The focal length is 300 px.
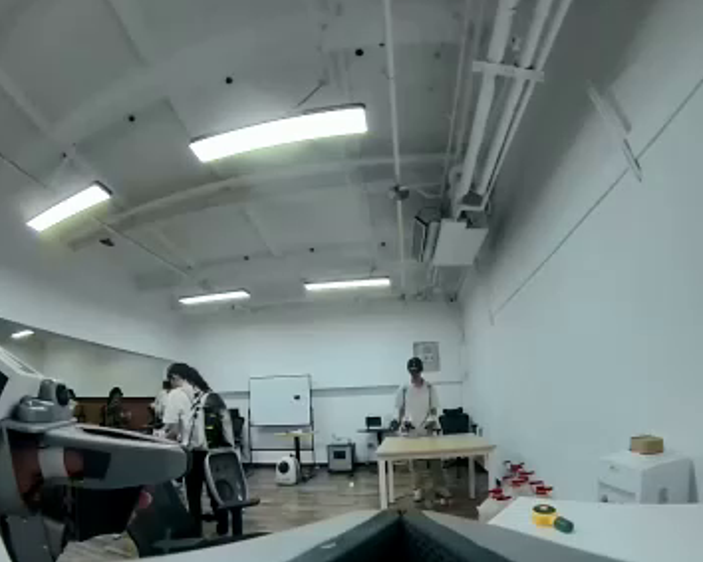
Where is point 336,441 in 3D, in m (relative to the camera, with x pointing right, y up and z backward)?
(-0.346, -2.861, -4.904)

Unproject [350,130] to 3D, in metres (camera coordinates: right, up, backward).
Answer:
(-0.026, 1.012, -2.013)

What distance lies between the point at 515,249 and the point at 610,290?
1542mm

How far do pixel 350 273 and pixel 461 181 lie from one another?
3.034m

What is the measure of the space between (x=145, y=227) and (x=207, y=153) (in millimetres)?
2299

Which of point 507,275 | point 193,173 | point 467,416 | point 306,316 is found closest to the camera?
point 507,275

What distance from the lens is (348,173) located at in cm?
321.4

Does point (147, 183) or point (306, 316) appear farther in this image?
point (306, 316)

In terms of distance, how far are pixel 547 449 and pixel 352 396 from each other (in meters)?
3.792

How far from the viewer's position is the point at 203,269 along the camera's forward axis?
525.3cm

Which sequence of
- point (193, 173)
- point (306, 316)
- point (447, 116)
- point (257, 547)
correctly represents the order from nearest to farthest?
point (257, 547), point (447, 116), point (193, 173), point (306, 316)

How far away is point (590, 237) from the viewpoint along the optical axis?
147.8 cm

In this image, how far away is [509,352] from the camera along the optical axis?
9.354 feet

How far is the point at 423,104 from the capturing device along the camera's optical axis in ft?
8.725

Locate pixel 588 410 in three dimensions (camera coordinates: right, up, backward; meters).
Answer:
(1.449, -0.727, -1.355)

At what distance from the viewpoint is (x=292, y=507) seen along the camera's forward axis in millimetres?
2834

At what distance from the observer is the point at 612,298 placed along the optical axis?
49.19 inches

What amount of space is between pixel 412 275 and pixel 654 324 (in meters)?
4.189

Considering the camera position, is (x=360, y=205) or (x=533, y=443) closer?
(x=533, y=443)

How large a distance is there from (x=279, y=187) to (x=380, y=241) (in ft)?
5.550

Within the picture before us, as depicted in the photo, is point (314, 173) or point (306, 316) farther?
point (306, 316)

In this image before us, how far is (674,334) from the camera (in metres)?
0.796

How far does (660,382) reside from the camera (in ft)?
2.725
